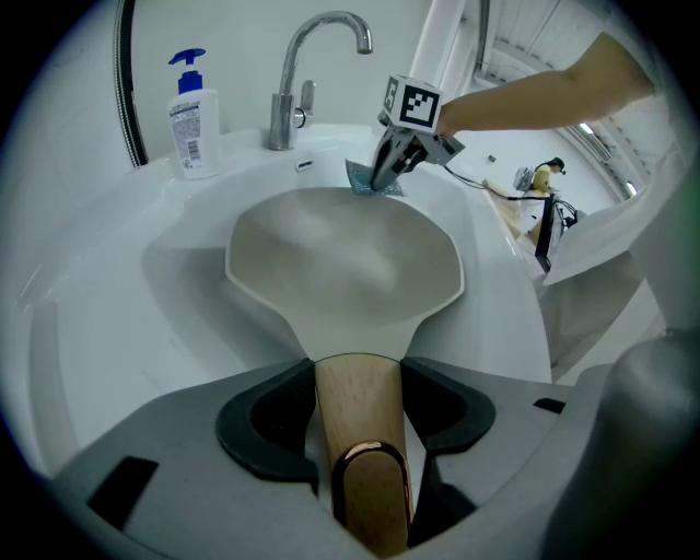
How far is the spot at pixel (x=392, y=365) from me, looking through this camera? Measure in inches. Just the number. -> 3.6
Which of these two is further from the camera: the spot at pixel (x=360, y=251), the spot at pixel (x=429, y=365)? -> spot at pixel (x=360, y=251)
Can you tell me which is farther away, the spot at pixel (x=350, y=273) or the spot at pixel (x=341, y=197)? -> spot at pixel (x=341, y=197)
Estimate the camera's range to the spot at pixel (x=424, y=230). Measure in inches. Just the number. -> 10.0
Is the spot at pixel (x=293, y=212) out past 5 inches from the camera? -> yes
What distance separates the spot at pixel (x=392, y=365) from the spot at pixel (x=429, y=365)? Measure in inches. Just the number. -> 1.0
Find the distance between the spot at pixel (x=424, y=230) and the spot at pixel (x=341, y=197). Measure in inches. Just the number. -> 6.7
